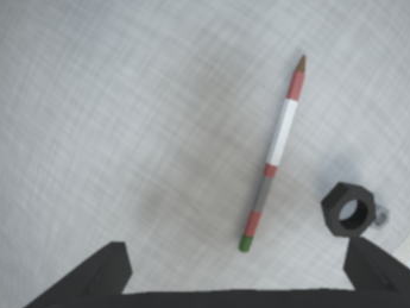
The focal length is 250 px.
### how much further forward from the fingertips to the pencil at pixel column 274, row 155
~6.5 cm

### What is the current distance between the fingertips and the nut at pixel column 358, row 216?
~10.6 cm

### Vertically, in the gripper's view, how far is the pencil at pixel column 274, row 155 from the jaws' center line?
up 2.6 cm

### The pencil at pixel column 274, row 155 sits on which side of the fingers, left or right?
right

